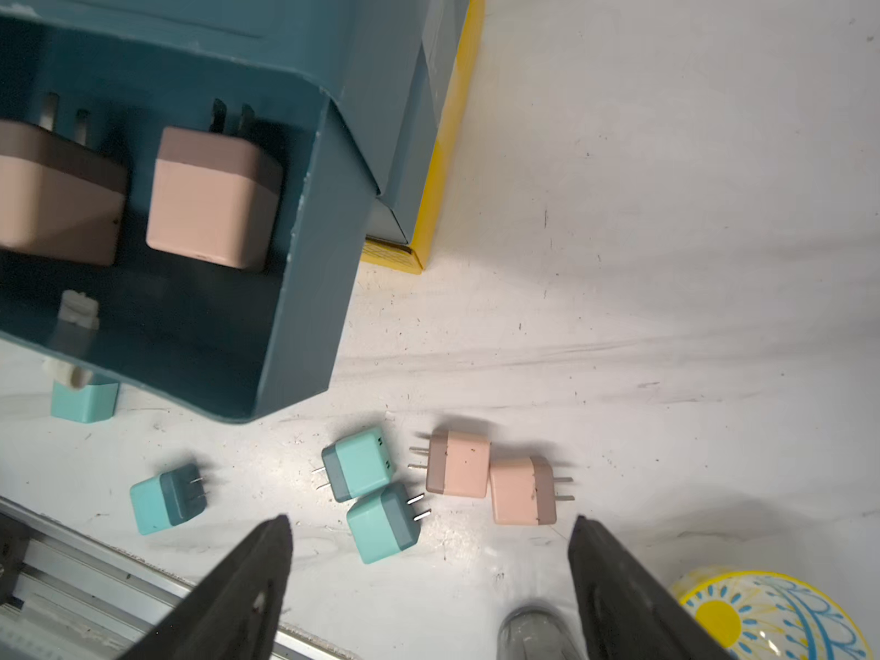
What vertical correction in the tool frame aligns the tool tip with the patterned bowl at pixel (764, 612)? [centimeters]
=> The gripper should go 16.4 centimeters down.
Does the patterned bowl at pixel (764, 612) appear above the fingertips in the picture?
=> No.
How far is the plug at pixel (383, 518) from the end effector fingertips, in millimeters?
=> Estimated at 205 millimeters.
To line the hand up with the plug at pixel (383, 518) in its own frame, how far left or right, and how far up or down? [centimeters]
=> Move the gripper 3.7 centimeters left and 15.6 centimeters down.
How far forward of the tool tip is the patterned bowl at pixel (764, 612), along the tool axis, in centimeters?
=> 7.3 centimeters ahead.
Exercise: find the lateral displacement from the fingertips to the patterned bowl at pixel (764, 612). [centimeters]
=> Approximately 20.9 centimeters right.
